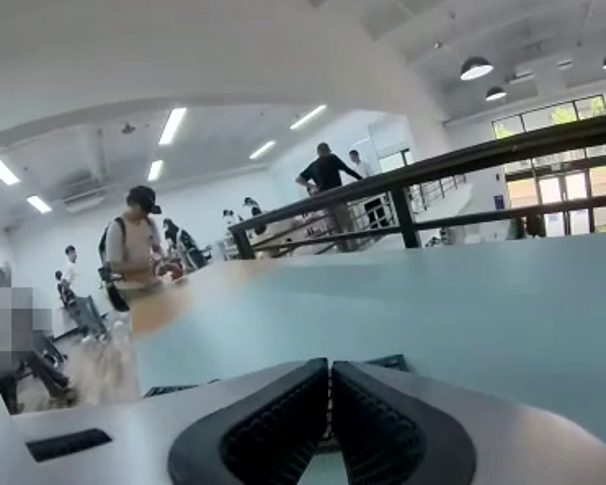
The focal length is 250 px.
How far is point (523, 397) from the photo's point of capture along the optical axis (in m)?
0.18

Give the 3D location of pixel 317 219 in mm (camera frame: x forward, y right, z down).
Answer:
(2885, 170, -269)

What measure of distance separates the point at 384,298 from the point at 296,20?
364.0cm

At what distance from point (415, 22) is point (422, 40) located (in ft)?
2.08

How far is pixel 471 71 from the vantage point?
2650 mm

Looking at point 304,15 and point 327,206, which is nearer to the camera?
point 327,206

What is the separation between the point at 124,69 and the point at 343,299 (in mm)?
2291

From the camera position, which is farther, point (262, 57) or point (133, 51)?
point (262, 57)

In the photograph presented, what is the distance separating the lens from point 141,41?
1.52 meters

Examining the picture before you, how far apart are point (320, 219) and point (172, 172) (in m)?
4.50

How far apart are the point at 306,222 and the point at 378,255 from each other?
6.484 feet

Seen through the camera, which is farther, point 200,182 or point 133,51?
point 200,182

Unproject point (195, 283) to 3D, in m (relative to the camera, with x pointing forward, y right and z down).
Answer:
(1.501, -0.681, 0.256)

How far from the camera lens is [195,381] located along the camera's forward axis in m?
0.45

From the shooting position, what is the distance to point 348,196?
1.09m

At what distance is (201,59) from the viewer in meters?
1.87

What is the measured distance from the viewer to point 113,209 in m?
4.89

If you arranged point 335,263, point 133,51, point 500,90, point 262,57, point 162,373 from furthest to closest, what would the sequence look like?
point 500,90
point 262,57
point 133,51
point 335,263
point 162,373

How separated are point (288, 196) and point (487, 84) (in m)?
5.96

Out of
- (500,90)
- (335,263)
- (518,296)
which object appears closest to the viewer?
(518,296)

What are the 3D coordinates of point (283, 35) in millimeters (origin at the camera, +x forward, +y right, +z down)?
(2451, -293, -2484)

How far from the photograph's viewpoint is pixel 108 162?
454.9 cm

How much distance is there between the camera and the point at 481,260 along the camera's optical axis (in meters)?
0.52
